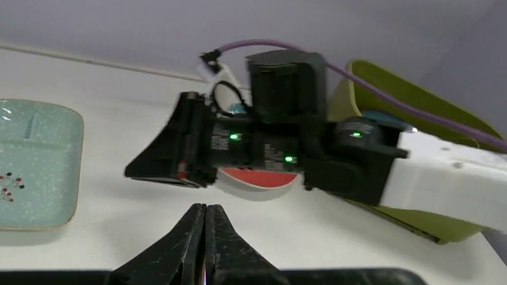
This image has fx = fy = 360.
my fingertips and the mint plate located at (17, 164), less than 20cm apart?
a. No b. Yes

a. No

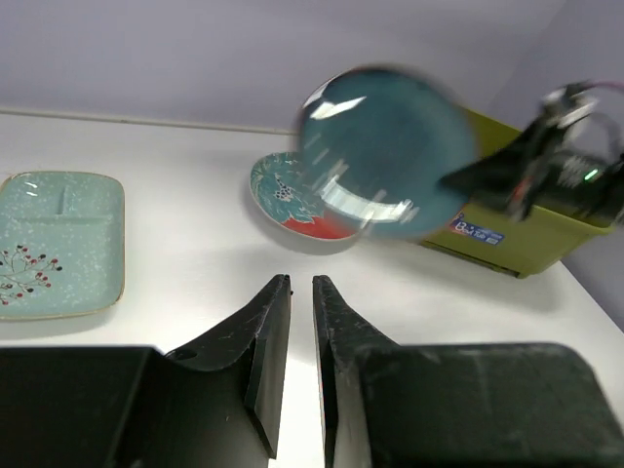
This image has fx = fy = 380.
my fingertips and the mint rectangular plate located at (55, 243), less than 21cm apart?
a. Yes b. No

b. No

